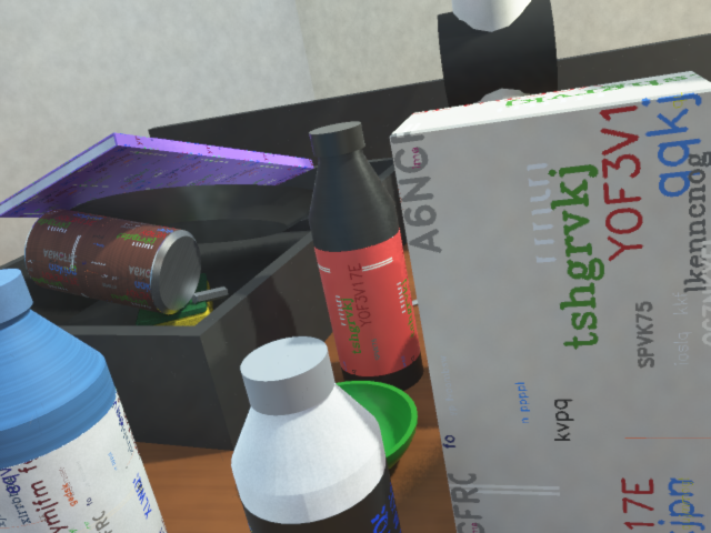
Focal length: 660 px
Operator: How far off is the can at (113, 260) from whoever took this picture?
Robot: Roughly 48.8 cm.
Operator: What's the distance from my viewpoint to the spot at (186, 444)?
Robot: It's about 39.5 cm away.
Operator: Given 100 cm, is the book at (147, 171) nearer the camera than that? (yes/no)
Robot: Yes
